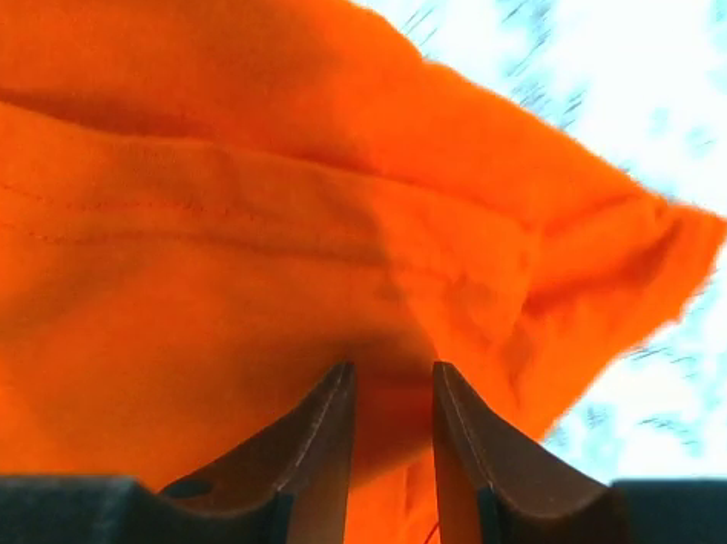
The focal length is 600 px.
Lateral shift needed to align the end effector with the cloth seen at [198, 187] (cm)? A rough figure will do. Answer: left 4 cm
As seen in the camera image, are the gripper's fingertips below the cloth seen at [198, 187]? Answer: yes
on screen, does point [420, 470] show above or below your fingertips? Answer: below
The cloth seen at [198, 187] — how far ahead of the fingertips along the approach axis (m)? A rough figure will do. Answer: 0.02 m
